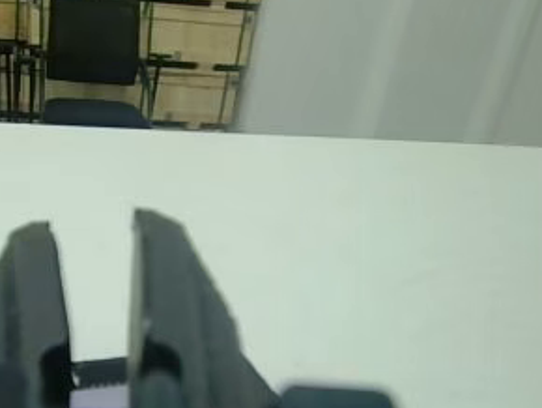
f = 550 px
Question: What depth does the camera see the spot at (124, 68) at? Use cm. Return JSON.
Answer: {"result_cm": 292.6}

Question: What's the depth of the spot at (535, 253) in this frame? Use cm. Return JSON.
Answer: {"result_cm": 46.9}

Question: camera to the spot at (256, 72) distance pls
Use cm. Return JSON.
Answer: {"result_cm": 322.7}

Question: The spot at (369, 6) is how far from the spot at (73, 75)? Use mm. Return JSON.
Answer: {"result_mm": 1575}

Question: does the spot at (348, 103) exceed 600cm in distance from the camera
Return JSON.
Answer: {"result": false}

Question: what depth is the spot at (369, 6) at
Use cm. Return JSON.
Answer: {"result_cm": 323.9}

